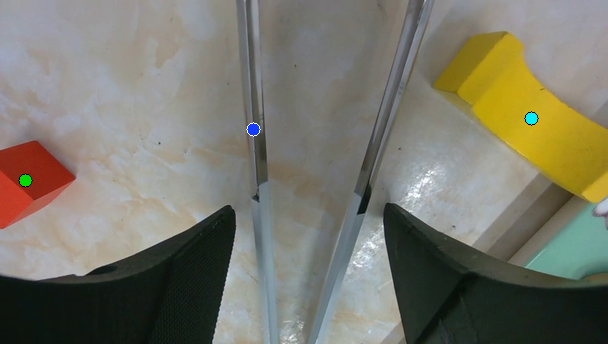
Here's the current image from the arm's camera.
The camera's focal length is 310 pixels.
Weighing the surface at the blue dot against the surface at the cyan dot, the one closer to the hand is the surface at the blue dot.
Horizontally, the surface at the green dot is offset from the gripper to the left.
